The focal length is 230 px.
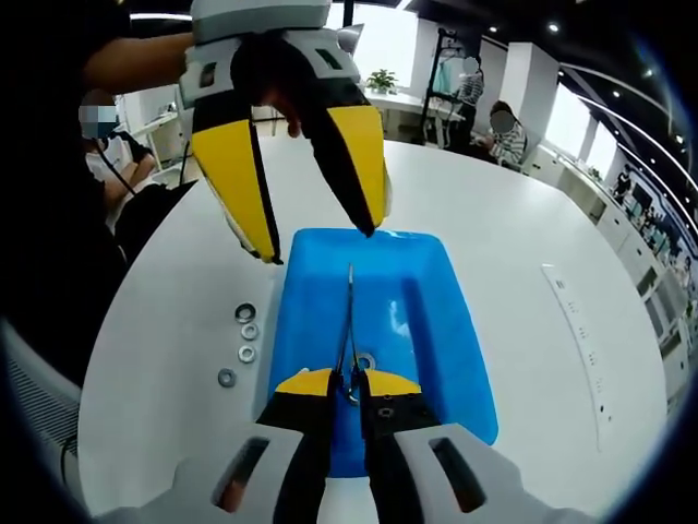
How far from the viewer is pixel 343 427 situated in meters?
0.127

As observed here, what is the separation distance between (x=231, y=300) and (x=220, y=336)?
37 mm

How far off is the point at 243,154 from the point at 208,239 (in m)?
0.228

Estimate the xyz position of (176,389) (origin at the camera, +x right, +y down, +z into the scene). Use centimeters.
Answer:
(-13.8, 9.7, 12.4)

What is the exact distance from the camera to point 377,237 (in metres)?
0.187

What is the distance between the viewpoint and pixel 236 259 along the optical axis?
0.224 metres

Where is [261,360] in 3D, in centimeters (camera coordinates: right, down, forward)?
(-6.8, 7.1, 15.6)

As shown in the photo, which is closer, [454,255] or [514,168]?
[454,255]

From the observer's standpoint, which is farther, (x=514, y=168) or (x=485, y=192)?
(x=514, y=168)

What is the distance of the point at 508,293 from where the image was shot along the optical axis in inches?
8.69

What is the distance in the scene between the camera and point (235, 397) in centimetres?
13.2

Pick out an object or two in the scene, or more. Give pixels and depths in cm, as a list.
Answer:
- counter [524, 218]: 35.1 cm
- container [436, 329]: 16.8 cm
- tweezers [349, 317]: 18.4 cm

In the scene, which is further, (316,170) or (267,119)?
(267,119)

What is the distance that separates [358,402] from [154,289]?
232 mm

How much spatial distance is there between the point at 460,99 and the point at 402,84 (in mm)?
2455

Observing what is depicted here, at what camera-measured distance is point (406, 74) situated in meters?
2.768

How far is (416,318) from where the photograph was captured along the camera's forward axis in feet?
0.622

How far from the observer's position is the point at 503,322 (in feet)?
0.635
